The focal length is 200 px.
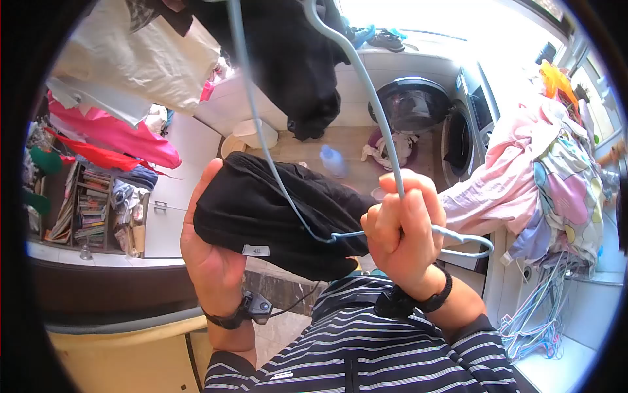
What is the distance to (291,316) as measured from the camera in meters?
1.254

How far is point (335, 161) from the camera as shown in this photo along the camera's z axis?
1.112 m

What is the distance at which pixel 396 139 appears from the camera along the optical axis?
1.194 m

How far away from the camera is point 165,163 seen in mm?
756

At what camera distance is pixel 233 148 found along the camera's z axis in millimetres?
1641

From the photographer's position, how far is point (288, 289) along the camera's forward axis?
4.306 feet

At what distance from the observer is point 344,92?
1.247 metres

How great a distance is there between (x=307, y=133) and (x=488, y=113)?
2.043 ft

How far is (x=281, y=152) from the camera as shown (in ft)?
4.995

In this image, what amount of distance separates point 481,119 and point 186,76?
37.82 inches

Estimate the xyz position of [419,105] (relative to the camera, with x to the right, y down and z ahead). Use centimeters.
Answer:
(44.8, -47.8, 79.1)

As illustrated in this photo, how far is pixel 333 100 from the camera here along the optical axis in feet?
1.621

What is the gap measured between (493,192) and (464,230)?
210 millimetres

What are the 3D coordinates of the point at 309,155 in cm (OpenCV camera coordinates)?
(-12.4, -39.4, 152.7)

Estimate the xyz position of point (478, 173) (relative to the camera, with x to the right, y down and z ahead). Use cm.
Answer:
(49.7, -10.4, 50.4)
